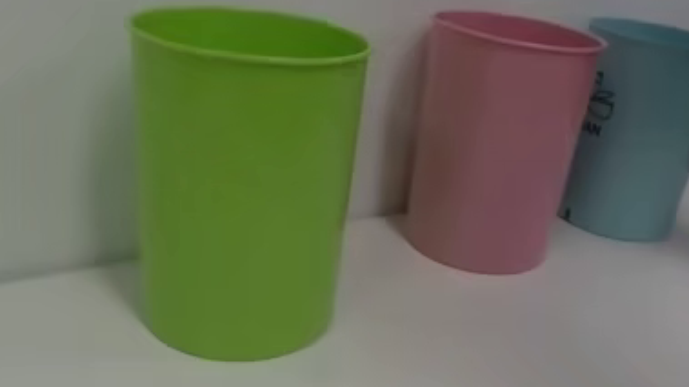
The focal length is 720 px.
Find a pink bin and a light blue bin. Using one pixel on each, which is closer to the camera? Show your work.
Pink bin: pixel (500, 124), depth ≈ 58.1 cm
Light blue bin: pixel (649, 111), depth ≈ 68.7 cm
Comparison: 58.1 < 68.7
Closer: pink bin
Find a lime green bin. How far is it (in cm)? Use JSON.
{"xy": [246, 155], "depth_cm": 42.4}
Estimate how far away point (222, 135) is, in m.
0.417
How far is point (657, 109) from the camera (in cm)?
68.5
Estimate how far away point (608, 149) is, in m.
0.715
